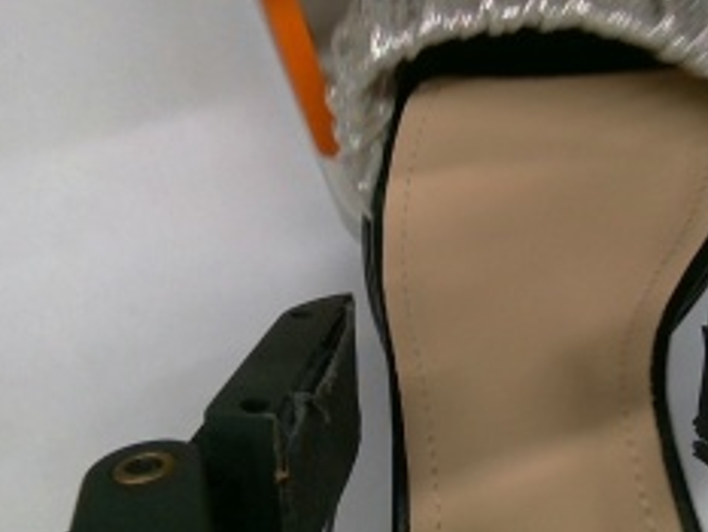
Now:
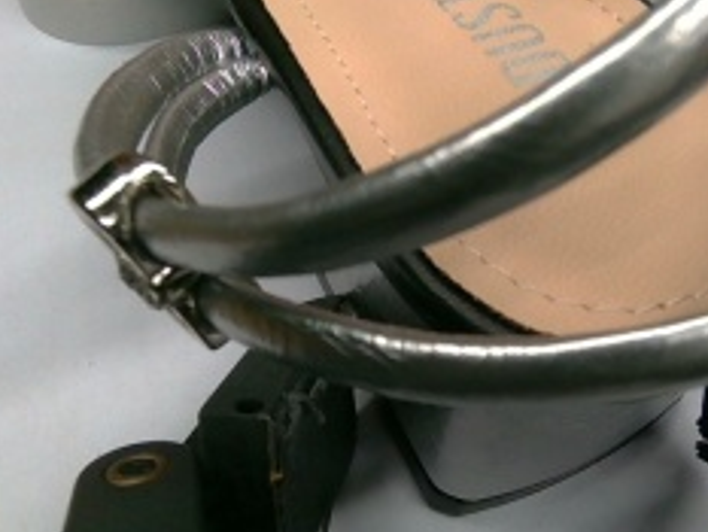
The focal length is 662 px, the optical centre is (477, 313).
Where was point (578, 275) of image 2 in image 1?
out of view
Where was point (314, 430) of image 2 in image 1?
on the gripper
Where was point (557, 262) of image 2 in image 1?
out of view
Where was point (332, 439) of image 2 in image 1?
on the gripper
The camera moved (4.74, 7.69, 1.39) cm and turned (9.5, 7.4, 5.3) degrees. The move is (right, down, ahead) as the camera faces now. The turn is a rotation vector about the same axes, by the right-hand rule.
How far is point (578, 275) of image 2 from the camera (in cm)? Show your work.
Match in image 1: out of view, so can't triangulate
Estimated depth ≈ 5.8 cm
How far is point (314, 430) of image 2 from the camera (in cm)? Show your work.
Match in image 1: it moves with the camera, so can't triangulate
Estimated depth ≈ 7.3 cm
